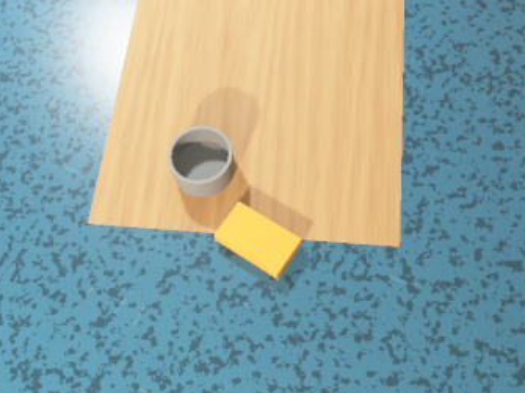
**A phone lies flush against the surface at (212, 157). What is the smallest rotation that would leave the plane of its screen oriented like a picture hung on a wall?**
90°

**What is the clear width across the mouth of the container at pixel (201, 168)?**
4.8 cm

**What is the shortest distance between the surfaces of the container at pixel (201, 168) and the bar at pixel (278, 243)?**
2.1 cm

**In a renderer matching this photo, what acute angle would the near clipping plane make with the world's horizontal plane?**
25°

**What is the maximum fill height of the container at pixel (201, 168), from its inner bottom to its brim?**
2.0 cm

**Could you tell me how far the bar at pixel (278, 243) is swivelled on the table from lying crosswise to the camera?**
34°

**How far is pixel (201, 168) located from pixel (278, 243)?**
9.6 cm

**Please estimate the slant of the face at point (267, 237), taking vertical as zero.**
90°

